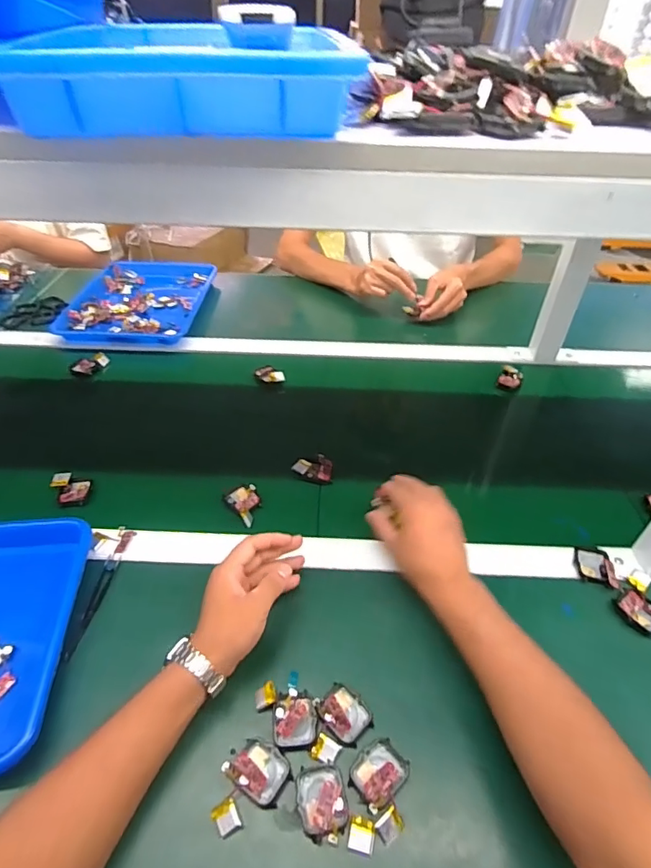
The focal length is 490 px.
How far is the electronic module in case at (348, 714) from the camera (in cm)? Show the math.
Endpoints: (323, 696), (364, 733)
Physical size ≈ 4.9 cm
Size in pixels = √((364 - 323)² + (733 - 696)²) = 55 px
Depth = focal length · physical size / size in pixels = 490 · 4.9 / 55 = 43.7 cm
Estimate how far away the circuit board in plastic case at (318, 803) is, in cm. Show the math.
Endpoints: (321, 764), (320, 842)
Physical size ≈ 6.3 cm
Size in pixels = √((321 - 320)² + (842 - 764)²) = 78 px
Depth = focal length · physical size / size in pixels = 490 · 6.3 / 78 = 39.6 cm
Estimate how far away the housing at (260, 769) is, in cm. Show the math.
Endpoints: (232, 749), (281, 792)
Physical size ≈ 5.4 cm
Size in pixels = √((281 - 232)² + (792 - 749)²) = 65 px
Depth = focal length · physical size / size in pixels = 490 · 5.4 / 65 = 40.7 cm
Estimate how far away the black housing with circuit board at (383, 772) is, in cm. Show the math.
Endpoints: (363, 802), (408, 761)
Physical size ≈ 5.1 cm
Size in pixels = √((408 - 363)² + (802 - 761)²) = 61 px
Depth = focal length · physical size / size in pixels = 490 · 5.1 / 61 = 41.0 cm
